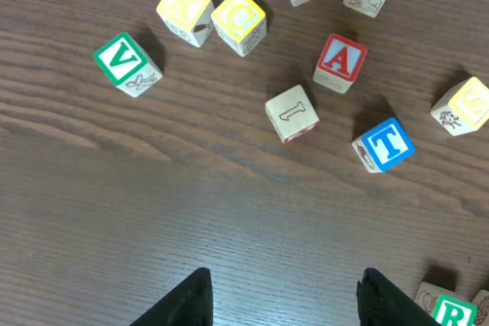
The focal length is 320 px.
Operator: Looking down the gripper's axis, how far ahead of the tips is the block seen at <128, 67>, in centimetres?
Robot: Around 16.5cm.
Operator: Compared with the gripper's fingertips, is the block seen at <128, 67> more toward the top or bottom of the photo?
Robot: Top.
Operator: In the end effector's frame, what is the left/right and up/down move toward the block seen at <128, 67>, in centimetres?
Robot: 11.0cm to the left, 4.2cm up.
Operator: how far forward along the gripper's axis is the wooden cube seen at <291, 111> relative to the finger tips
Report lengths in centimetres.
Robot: Around 15.3cm.
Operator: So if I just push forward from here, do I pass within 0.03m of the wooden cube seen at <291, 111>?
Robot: Yes.
